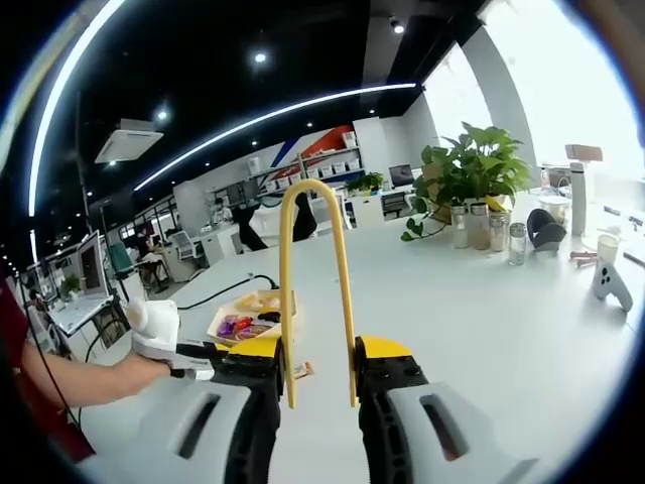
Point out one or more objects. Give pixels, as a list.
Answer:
- tray (252, 313)

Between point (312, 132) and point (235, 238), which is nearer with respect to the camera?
point (235, 238)

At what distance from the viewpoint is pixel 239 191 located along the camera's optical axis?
12.366 feet

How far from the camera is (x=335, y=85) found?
302.9 cm

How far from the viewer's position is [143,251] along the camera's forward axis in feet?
11.282

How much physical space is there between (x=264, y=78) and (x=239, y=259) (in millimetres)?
2881

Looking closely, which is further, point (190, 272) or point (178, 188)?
point (178, 188)

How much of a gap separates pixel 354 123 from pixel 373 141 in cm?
64.4

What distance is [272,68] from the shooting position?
219.5 centimetres

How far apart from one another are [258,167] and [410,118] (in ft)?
12.714

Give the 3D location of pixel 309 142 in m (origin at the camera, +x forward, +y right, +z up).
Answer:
(4.798, -0.234, 2.392)

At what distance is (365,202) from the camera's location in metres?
2.724

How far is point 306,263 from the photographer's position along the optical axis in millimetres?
752

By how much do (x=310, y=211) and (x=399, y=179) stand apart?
2265 millimetres

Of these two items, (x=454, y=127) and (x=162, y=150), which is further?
(x=162, y=150)

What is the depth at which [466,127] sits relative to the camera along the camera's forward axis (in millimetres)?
465

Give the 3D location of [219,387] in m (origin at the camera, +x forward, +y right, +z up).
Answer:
(0.052, -0.033, -0.048)

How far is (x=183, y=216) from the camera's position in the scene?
453.7cm
